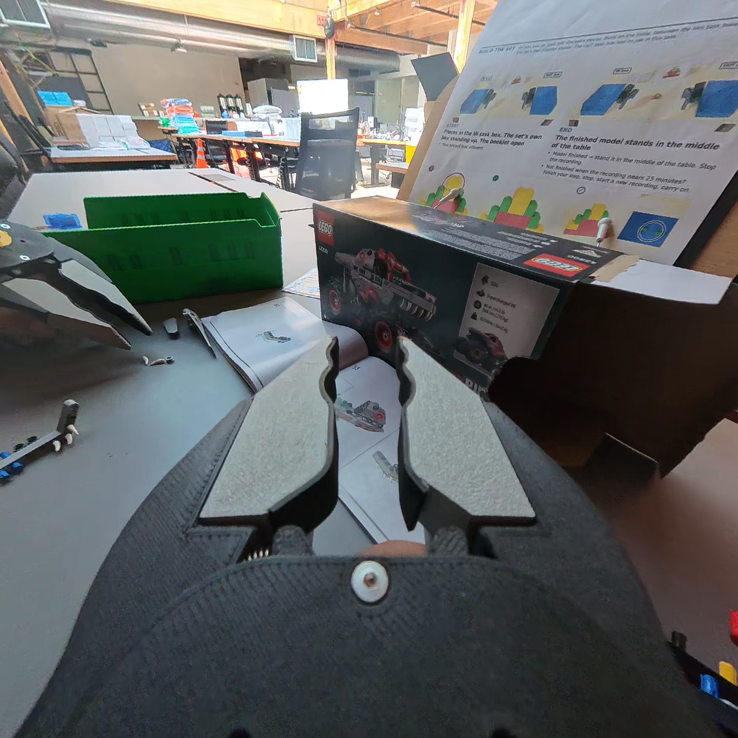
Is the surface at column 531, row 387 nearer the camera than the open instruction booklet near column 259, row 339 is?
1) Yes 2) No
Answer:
1) Yes
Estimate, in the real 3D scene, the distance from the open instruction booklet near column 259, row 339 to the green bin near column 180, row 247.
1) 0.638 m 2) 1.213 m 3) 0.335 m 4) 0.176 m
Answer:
4) 0.176 m
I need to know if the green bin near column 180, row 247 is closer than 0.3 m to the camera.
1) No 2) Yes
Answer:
1) No
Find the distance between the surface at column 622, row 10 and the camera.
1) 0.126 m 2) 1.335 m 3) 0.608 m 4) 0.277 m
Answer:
4) 0.277 m
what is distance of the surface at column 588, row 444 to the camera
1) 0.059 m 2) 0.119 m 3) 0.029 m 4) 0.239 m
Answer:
4) 0.239 m
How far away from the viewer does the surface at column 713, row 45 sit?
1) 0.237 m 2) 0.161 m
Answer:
1) 0.237 m
